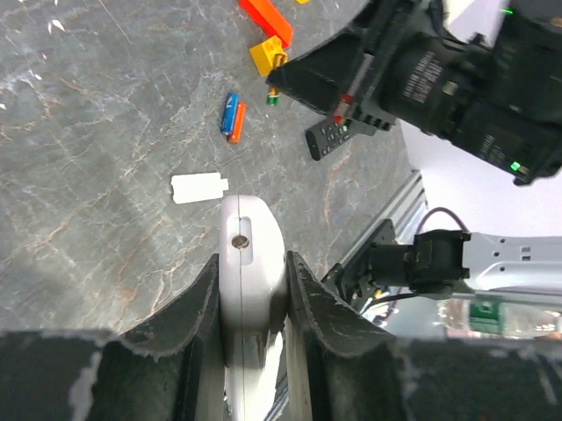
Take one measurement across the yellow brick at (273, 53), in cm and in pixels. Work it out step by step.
Actual span ≈ 3.5 cm
Endpoints: (255, 63), (283, 49)
Span in the image = √((283 - 255)² + (63 - 49)²) = 31 px
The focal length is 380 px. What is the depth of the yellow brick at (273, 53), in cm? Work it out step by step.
Depth = focal length · actual span / span in the image = 380 · 3.5 / 31 = 42.9 cm
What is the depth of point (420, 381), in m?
0.032
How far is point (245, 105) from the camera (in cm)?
39.8
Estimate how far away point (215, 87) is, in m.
0.367
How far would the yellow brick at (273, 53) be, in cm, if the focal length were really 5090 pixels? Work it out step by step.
Depth = focal length · actual span / span in the image = 5090 · 3.5 / 31 = 574.7 cm
